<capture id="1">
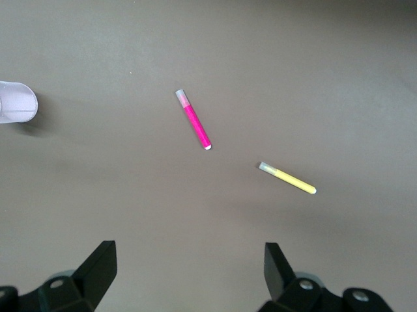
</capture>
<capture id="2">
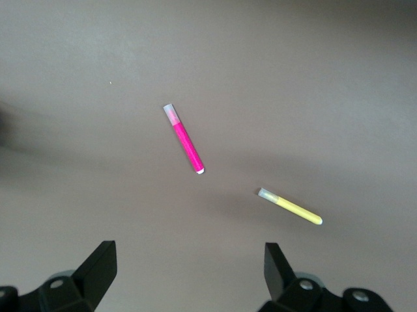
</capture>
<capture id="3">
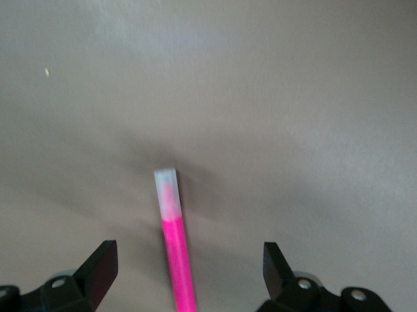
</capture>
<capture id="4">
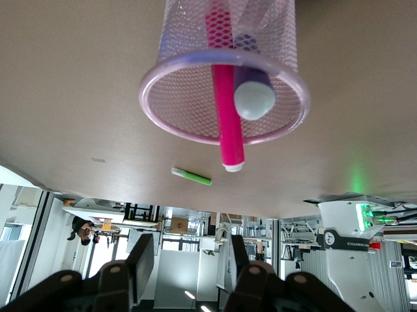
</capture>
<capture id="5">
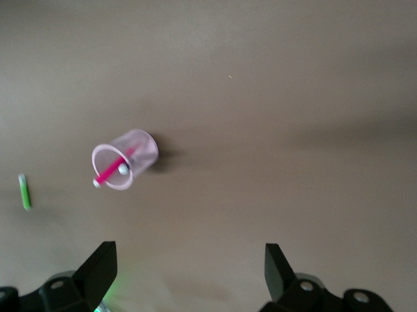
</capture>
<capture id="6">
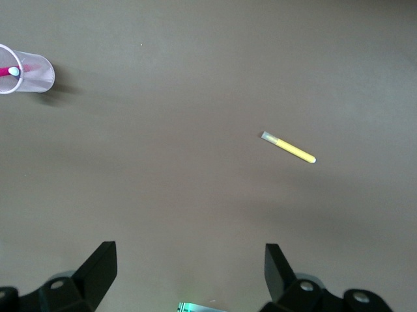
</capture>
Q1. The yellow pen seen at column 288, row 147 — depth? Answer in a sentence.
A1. I'd estimate 556 mm.

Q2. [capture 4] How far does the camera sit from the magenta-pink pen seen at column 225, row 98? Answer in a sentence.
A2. The camera is 140 mm from the magenta-pink pen seen at column 225, row 98.

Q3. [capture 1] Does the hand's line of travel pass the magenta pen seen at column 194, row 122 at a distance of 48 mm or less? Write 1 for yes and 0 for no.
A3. 0

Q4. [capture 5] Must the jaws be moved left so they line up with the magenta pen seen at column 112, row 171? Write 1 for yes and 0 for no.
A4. 1

